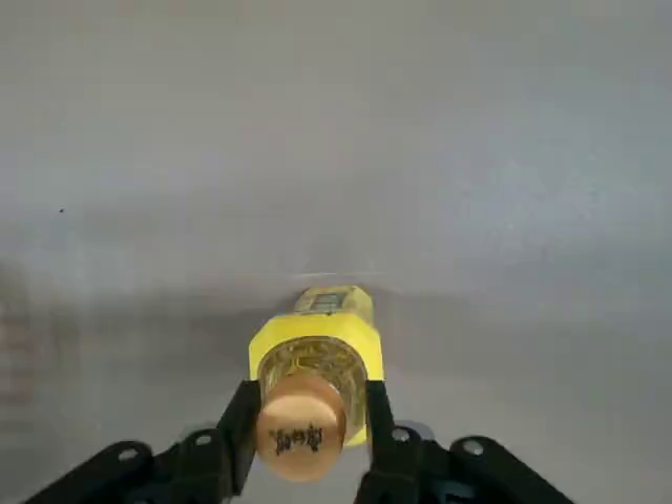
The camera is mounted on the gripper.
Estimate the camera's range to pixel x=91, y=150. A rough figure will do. Depth: 35 centimeters.
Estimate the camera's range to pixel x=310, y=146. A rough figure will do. Depth: 34 centimeters.
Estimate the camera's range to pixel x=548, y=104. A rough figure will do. Depth: 33 centimeters.
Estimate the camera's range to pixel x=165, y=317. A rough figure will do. Depth: 34 centimeters.
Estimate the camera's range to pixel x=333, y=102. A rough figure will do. Depth: 34 centimeters.
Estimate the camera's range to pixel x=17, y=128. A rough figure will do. Depth: 35 centimeters.
